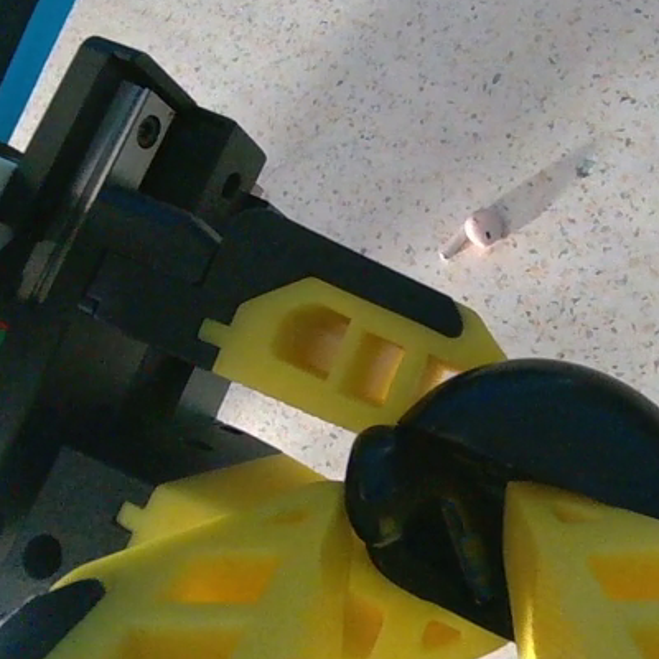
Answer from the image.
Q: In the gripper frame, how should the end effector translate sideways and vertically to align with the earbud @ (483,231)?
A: 2.6 centimetres to the right, 3.6 centimetres down
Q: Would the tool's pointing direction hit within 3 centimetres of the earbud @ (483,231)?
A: nope
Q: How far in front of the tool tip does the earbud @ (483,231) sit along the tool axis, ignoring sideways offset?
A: 19.2 centimetres
